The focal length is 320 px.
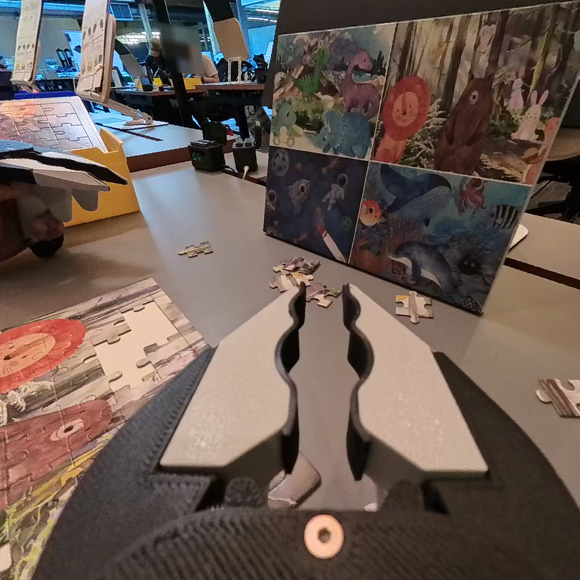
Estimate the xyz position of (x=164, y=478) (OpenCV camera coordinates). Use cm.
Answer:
(-2.4, 3.7, 6.2)

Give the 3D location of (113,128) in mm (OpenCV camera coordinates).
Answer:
(-610, -563, 1269)

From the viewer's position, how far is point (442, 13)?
0.957 feet

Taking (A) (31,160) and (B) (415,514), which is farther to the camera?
(A) (31,160)

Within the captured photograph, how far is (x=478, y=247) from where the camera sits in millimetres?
265

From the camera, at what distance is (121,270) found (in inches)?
16.09

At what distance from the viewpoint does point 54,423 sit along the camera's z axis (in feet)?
0.75

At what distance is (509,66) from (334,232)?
0.675 ft

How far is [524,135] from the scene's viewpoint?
23.1 centimetres

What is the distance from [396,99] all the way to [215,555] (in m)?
0.35

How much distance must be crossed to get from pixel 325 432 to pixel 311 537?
0.16m

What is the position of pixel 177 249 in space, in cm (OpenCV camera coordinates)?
(-14.3, -5.0, 44.8)

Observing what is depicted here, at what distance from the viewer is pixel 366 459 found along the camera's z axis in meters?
0.07

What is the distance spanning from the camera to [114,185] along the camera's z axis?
1.789 feet

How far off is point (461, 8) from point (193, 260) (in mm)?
364

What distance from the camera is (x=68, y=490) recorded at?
18.8 centimetres

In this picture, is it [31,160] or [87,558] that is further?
[31,160]

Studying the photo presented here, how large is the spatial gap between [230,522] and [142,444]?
0.096 ft

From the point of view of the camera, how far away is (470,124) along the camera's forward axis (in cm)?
25.7

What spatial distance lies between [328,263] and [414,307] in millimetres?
124
